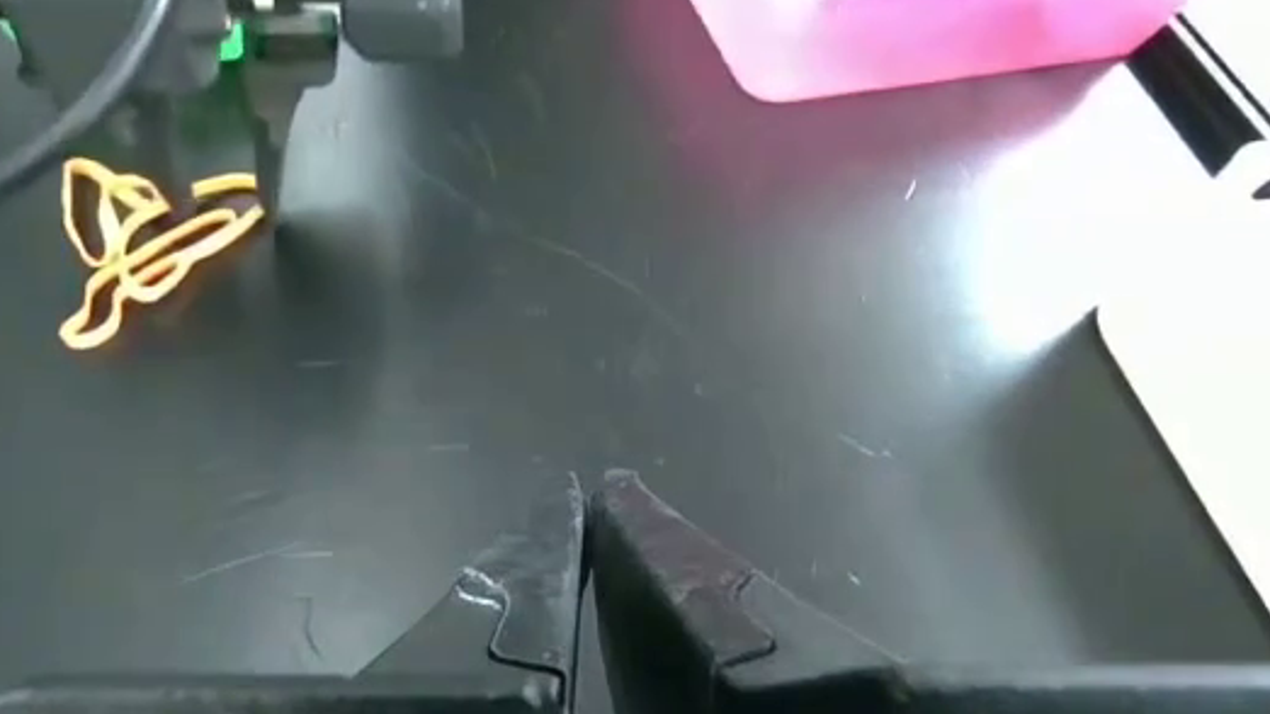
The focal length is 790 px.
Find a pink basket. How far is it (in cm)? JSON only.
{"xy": [814, 40], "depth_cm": 34.7}
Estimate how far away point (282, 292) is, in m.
0.312
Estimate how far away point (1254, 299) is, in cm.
26.0
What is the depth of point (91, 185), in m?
0.329
